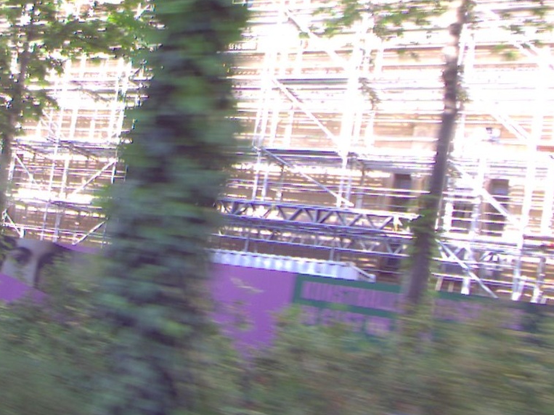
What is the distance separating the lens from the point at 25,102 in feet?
36.6

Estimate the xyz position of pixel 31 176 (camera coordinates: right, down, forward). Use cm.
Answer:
(-844, -106, 2388)

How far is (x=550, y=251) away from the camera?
675 inches

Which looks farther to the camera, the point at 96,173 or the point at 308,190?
the point at 96,173

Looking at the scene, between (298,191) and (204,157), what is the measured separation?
20.4 meters

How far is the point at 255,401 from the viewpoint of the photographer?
5565 millimetres

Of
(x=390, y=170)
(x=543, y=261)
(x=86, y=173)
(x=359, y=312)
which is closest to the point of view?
(x=359, y=312)

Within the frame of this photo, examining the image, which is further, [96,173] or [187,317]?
[96,173]

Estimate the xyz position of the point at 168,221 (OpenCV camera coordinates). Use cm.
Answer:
(-42, 5, 276)

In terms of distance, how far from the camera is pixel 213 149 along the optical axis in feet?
9.50

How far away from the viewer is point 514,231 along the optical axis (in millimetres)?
20805

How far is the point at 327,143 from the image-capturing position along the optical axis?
2317cm

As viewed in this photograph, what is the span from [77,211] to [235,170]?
76.2 feet

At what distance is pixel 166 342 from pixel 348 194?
18.0m

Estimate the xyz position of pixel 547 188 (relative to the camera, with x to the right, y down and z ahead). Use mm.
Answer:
(7160, -439, 20763)

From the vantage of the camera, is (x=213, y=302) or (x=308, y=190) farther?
(x=308, y=190)

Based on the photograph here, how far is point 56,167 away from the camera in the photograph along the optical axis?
2686 centimetres

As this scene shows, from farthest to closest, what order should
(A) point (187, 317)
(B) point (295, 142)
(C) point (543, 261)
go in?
(B) point (295, 142) > (C) point (543, 261) > (A) point (187, 317)

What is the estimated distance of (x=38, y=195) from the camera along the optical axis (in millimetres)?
27001

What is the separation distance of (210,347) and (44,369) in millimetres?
3085

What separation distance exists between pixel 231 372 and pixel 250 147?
2.09 m

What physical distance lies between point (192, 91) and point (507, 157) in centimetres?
1697

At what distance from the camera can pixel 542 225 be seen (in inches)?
742
